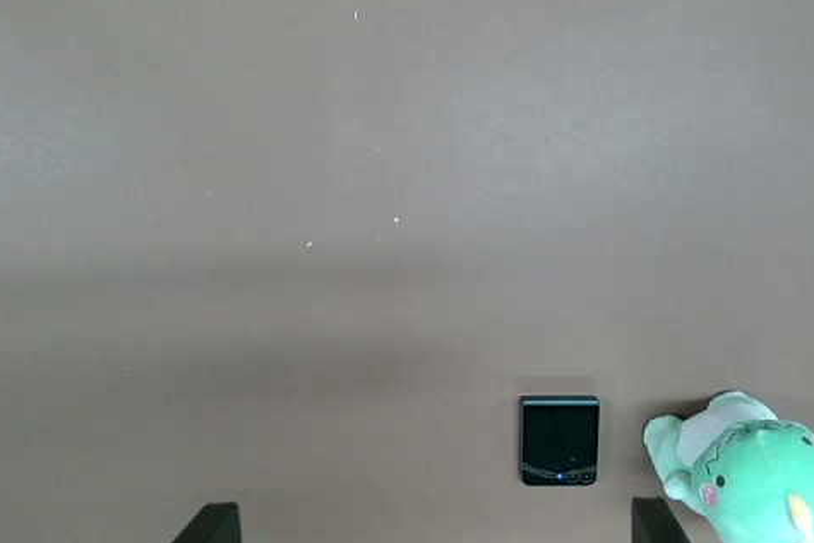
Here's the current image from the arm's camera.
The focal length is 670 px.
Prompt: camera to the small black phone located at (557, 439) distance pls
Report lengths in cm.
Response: 61.0 cm

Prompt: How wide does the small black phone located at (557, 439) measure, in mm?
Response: 73 mm

